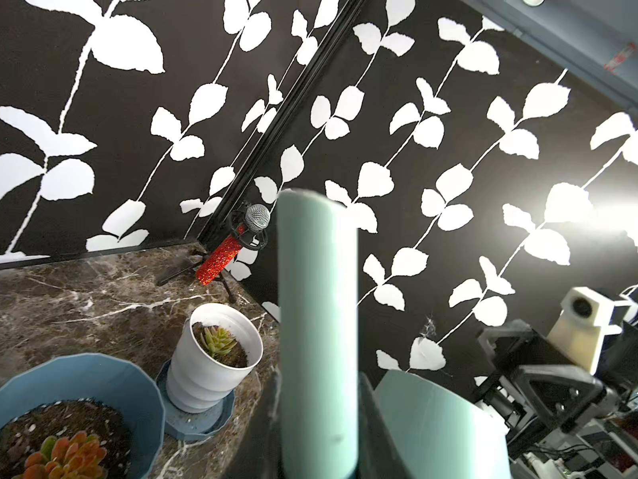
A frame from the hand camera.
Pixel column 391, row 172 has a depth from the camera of 29.5in.
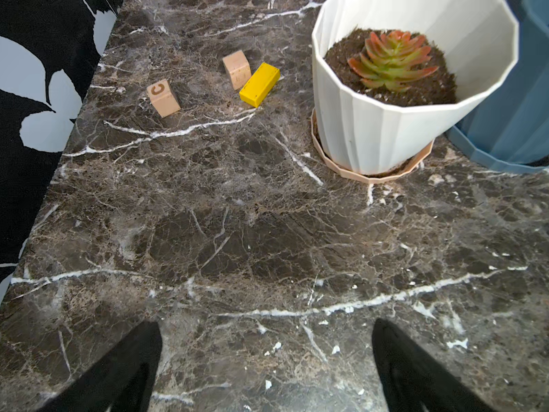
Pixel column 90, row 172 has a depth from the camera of 11.9in.
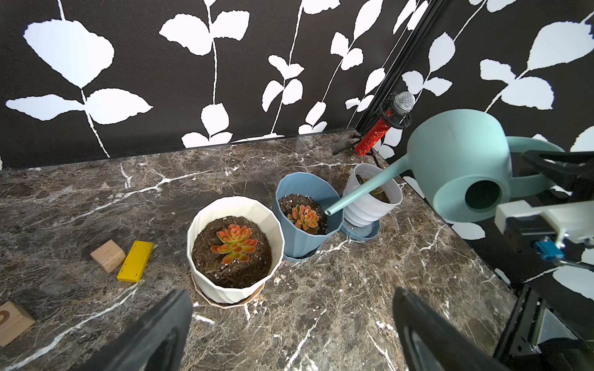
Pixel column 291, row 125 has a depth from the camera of 28.9in.
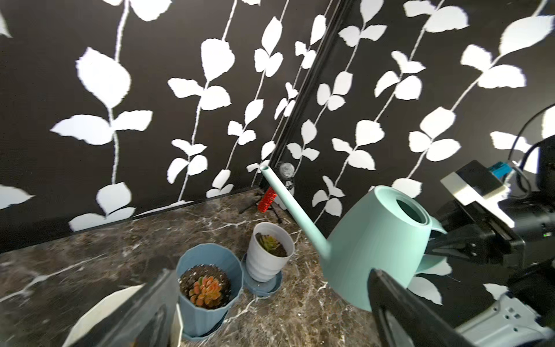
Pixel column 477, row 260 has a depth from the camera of 10.1in.
